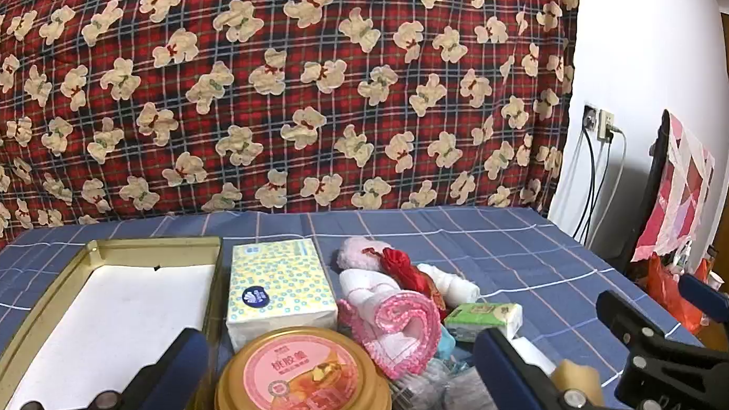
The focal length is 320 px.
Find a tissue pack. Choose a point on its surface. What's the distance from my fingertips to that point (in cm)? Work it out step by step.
Where the fingertips would meet: at (339, 322), depth: about 13.1 cm
Tissue pack: at (278, 290), depth: about 27.3 cm
Ahead = object depth - fingertip depth = 27.3 - 13.1 = 14.2 cm
Right of the fingertips: about -5.3 cm
Down from the fingertips: about 1.0 cm
Straight-line distance = sqrt(ahead^2 + right^2 + down^2) = sqrt(14.2^2 + (-5.3)^2 + 1.0^2) = 15.2 cm
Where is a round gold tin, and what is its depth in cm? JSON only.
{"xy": [302, 398], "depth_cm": 17.7}
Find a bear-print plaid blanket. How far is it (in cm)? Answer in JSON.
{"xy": [244, 48], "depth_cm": 41.4}
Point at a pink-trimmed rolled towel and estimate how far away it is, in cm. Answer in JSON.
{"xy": [397, 332], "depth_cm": 21.2}
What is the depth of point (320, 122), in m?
0.513
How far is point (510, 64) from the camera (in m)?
0.520
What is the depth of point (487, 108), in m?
0.558
